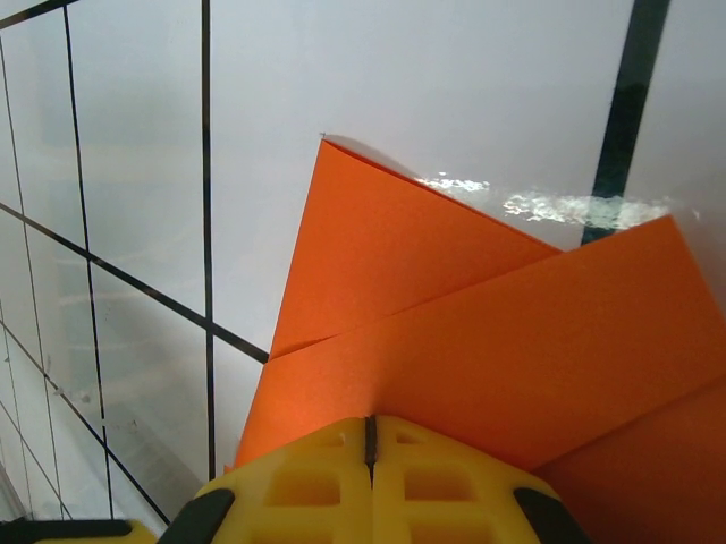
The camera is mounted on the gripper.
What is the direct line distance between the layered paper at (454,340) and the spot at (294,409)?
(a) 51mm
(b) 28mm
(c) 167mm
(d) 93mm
a
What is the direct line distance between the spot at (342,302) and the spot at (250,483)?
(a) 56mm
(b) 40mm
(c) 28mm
b
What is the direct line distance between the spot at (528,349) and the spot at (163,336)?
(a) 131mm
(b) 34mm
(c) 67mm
a
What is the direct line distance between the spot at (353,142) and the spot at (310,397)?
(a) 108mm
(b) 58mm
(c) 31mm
b
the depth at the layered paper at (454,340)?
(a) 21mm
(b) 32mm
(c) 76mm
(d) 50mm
c
